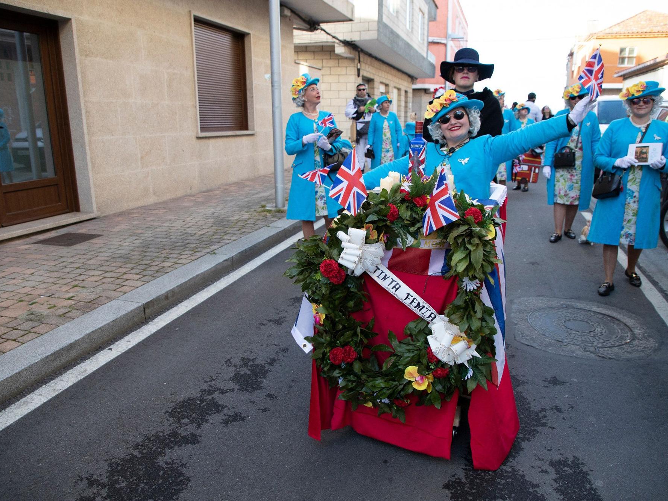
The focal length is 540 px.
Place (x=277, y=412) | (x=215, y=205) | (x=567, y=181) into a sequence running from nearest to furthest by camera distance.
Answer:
(x=277, y=412)
(x=567, y=181)
(x=215, y=205)

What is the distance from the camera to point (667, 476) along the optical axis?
2.67 meters

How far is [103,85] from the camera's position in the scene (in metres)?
8.50

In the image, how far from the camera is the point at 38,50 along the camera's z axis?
25.6 feet

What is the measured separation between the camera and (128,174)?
915 centimetres

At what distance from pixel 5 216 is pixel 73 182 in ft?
4.23

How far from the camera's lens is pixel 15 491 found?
2.60m

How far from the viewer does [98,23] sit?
27.4ft

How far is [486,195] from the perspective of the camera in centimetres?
338

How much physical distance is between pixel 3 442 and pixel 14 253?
3996 millimetres

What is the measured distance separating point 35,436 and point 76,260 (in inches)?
133

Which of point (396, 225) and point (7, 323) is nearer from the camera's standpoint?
point (396, 225)

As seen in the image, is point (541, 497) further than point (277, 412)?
No

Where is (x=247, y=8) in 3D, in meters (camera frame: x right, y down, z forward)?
(-2.10, -5.85, 13.00)

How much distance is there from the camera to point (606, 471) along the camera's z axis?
271 centimetres

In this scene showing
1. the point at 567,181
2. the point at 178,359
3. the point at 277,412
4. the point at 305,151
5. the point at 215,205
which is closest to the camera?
the point at 277,412

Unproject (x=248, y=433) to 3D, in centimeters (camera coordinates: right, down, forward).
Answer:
(-49, 105, 309)

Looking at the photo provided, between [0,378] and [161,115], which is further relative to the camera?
[161,115]

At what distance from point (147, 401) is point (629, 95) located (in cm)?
501

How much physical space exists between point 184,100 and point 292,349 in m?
7.96

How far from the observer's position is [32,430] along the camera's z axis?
311 centimetres

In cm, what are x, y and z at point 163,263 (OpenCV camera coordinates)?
(-188, 14, 594)

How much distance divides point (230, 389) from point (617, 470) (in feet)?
7.57
